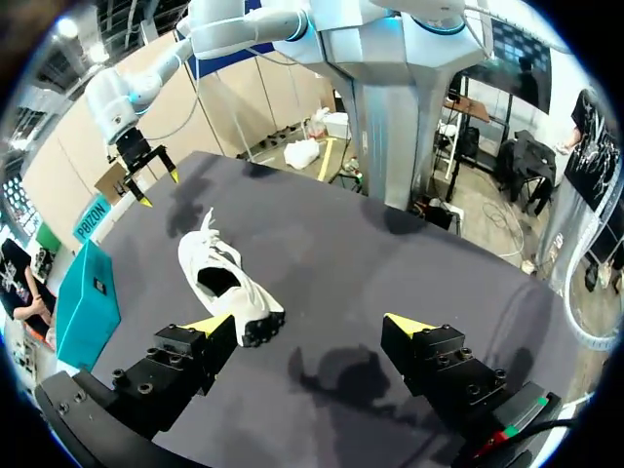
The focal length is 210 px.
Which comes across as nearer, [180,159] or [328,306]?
[328,306]

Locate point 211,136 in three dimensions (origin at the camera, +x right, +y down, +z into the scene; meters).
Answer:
(-1.095, -1.126, 1.887)

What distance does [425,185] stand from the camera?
746 millimetres

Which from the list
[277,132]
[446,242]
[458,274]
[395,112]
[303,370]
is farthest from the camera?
[277,132]

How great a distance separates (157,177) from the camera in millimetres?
1696

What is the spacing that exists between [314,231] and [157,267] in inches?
16.74

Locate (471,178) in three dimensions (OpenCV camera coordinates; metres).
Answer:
(1.559, -0.581, 1.482)

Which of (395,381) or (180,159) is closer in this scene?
(395,381)

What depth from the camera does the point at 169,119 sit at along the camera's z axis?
56.72 inches

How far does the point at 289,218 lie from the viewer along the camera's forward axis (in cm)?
44.3

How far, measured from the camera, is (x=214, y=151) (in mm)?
2029

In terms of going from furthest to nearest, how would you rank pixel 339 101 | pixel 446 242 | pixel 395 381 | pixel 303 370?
pixel 339 101
pixel 446 242
pixel 303 370
pixel 395 381

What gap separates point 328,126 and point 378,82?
2042 mm

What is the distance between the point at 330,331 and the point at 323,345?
0.97 inches

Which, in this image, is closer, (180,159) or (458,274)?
(458,274)

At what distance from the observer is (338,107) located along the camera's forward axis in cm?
225.9

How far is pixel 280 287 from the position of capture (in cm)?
34.5

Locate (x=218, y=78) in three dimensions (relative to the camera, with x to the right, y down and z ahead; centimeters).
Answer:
(-96.2, -168.9, 151.8)

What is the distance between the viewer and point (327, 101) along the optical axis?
2.584 m

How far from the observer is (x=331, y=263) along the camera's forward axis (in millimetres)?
356

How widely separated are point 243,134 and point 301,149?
2.772 ft

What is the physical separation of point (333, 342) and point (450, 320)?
0.611 feet

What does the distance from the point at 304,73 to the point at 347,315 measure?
2.950 meters
